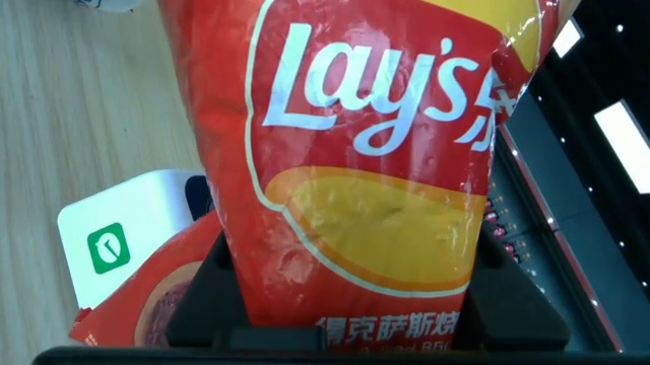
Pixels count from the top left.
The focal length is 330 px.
(1) Camera distance of the spot at x=509, y=202 in inches?
Solution: 68.0 inches
(2) how far away is the spot at x=25, y=344 from the camera in this shot
Use inches.
Solution: 4.6 inches
(3) Is the spot at x=108, y=41 at a shallower depth than the spot at x=141, y=291?
Solution: no
(4) Let me know how far beyond the spot at x=99, y=217 the spot at x=67, y=133 sits along the viewing direction. Use inches.
Solution: 1.1 inches
(5) Range to the spot at x=124, y=146 in inches?
Solution: 7.8 inches
